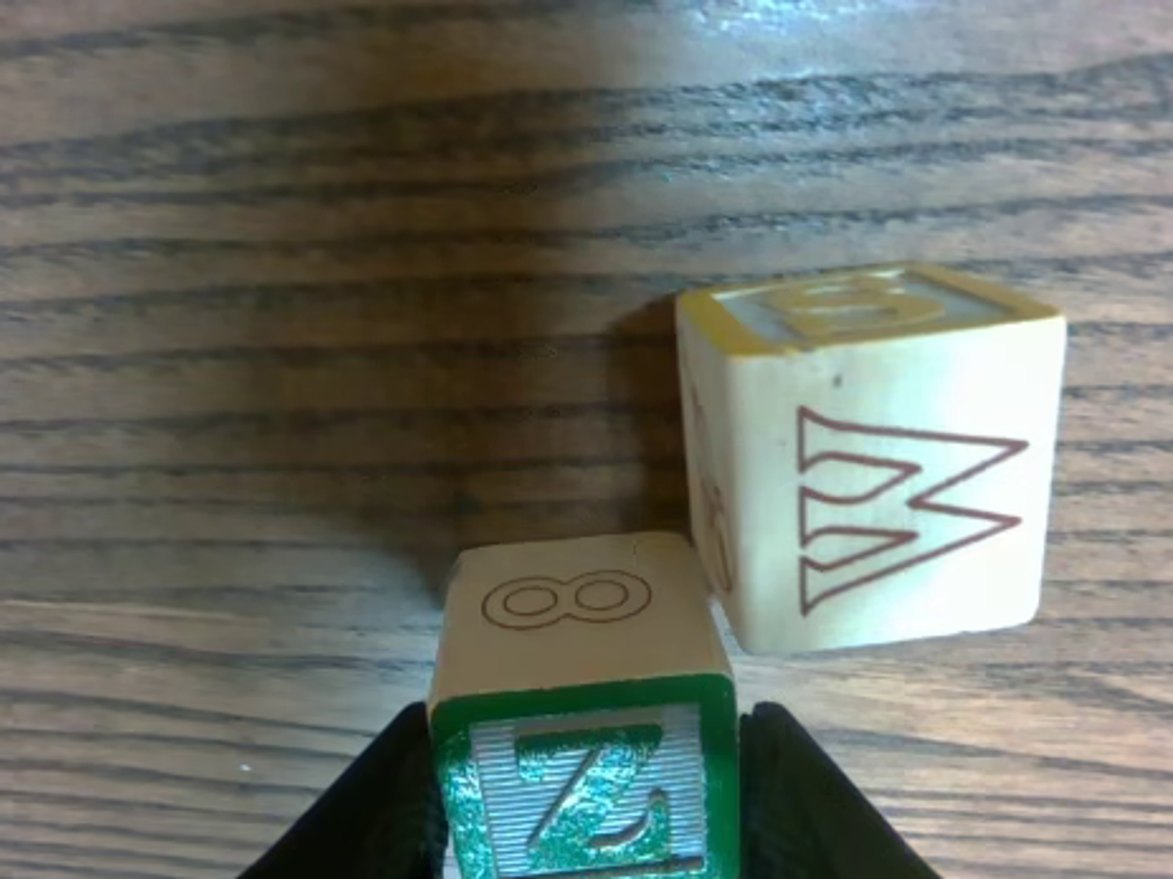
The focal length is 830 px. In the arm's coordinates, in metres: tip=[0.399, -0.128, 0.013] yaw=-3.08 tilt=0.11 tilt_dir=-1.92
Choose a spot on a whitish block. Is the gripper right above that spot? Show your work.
Whitish block: at (583, 705)
Spot straight below the gripper: (574, 748)
Offset right in the picture ≈ 0.001 m
Offset up in the picture ≈ 0.014 m
Picture right, in the arm's axes = (cos(yaw), sin(yaw)) = (cos(-3.08), sin(-3.08)) = (-0.998, -0.062)
Picture up, in the arm's axes = (-sin(yaw), cos(yaw)) = (0.062, -0.998)
Move = offset right * picture right + offset up * picture up = 0.001 * (-0.998, -0.062) + 0.014 * (0.062, -0.998) = (0.000, -0.014) m
Goal = tip + move = (0.399, -0.128) + (0.000, -0.014) = (0.399, -0.142) m
Distance to move = sqrt(0.000^2 + (-0.014)^2) = 0.014 m
Lined up (within 0.02 m)? 0.014 < 0.02, so yes
